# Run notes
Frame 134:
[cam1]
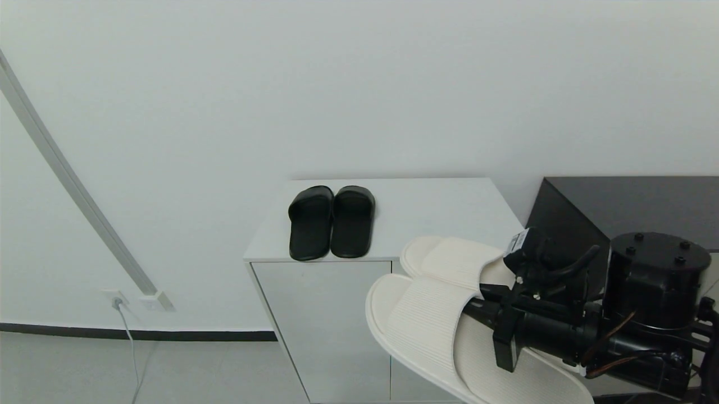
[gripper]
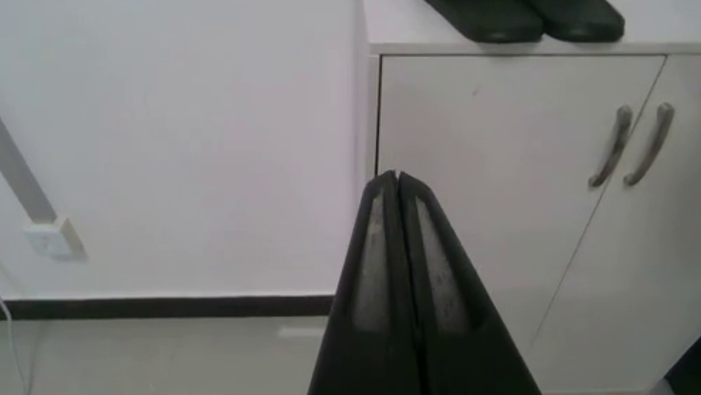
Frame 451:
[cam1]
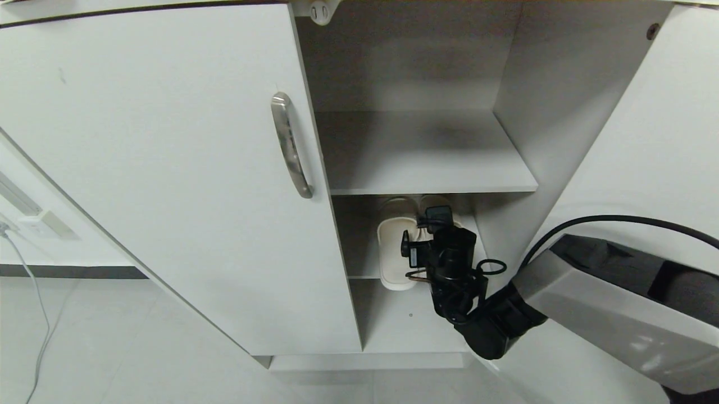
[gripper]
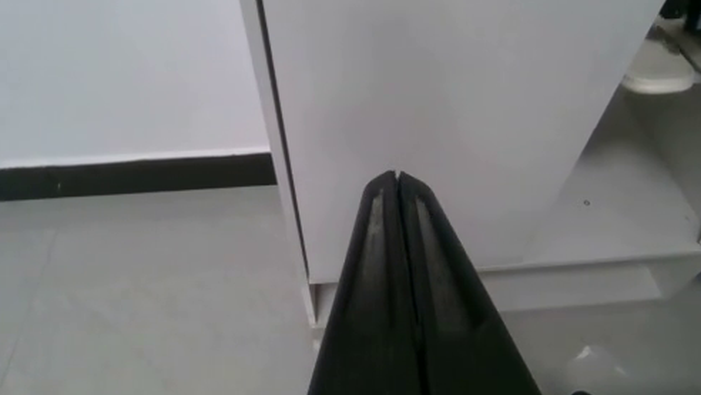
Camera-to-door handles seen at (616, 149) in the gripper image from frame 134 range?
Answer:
About 15.2 inches.
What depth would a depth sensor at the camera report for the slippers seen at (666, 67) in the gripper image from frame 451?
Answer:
About 12.9 inches.
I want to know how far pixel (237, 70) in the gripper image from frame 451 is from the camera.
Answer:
About 20.4 inches.
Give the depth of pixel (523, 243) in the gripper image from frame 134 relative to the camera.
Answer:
About 18.4 inches.
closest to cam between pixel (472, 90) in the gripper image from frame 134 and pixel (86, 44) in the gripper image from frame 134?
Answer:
Pixel (472, 90) in the gripper image from frame 134.
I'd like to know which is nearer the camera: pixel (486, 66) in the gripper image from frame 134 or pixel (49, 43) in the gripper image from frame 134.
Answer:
Pixel (486, 66) in the gripper image from frame 134.
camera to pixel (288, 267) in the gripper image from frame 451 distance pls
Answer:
About 22.8 inches.
